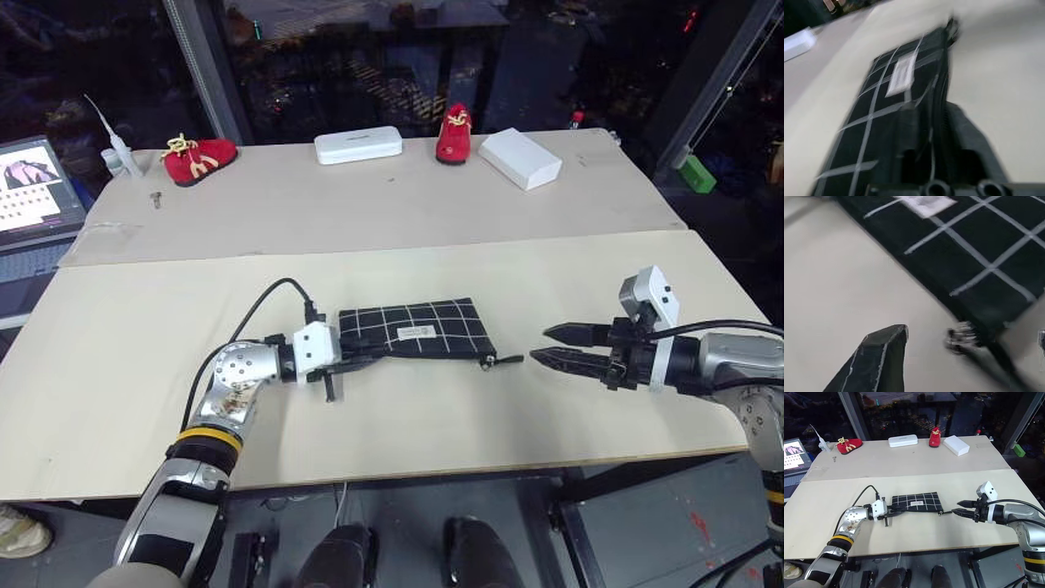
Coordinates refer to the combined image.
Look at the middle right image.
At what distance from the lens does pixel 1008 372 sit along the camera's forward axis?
166 mm

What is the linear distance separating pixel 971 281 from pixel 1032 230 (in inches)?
2.22

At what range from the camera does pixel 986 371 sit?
0.553ft

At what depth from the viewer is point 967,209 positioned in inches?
9.17

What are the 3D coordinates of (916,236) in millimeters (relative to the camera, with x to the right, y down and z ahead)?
(1, -36, 223)

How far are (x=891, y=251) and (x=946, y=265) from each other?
0.137 feet

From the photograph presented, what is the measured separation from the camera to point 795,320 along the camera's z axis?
0.23m

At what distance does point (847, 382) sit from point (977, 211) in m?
0.18

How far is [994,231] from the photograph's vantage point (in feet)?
0.71

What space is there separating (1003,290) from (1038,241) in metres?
0.04

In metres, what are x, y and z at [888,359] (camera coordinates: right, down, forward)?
(-0.005, 0.014, 0.077)

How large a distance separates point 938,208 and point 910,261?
0.163 feet

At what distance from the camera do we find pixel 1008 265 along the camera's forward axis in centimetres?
19.5

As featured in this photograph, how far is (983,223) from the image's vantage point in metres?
0.22

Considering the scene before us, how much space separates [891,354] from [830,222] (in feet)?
0.72

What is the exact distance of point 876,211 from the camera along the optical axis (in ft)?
0.81

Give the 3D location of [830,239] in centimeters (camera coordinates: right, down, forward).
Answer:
(-6.1, -4.0, 26.8)

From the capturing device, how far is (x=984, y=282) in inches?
7.45
